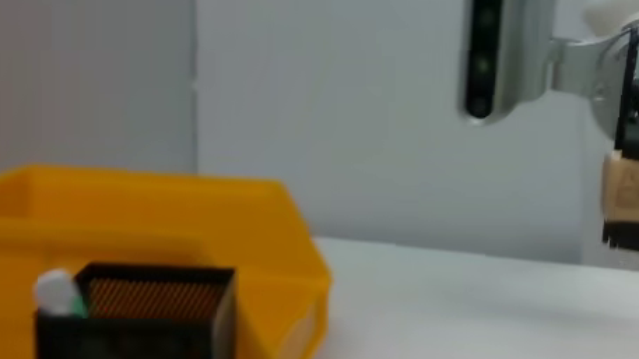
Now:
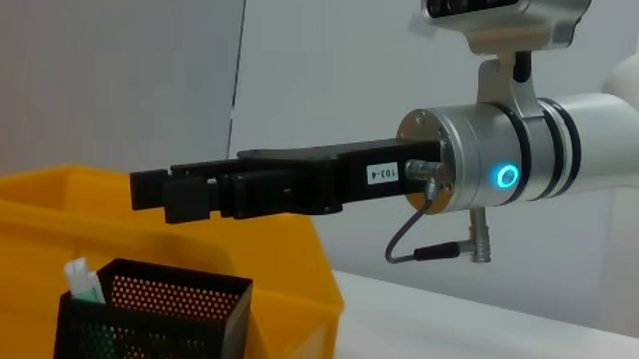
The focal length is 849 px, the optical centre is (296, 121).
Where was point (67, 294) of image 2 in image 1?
[42, 309]
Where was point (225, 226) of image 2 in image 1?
[199, 215]
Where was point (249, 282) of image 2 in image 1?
[233, 271]
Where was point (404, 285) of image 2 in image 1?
[387, 245]
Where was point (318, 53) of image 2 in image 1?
[275, 20]
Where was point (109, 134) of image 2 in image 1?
[70, 128]
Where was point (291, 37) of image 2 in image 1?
[246, 6]
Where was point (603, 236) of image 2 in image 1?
[579, 174]
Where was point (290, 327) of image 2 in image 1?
[278, 306]
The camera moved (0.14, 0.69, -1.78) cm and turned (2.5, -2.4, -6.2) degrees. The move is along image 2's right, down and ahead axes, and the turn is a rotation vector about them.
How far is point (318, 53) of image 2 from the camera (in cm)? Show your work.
Same point in image 1: (275, 20)
Lens distortion: small
With the camera's turn undone = (275, 20) rotated by (-2.5, 2.4, 6.2) degrees = (320, 58)
Parallax in y = 58 - 53 = 5 px, too small to triangulate
Depth ≈ 91.5 cm
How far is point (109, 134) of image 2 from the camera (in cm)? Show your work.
Same point in image 1: (70, 128)
Lens distortion: small
With the camera's turn undone = (70, 128) rotated by (-2.5, 2.4, 6.2) degrees = (106, 142)
Parallax in y = 142 - 134 = 8 px, too small to triangulate
Depth ≈ 73.3 cm
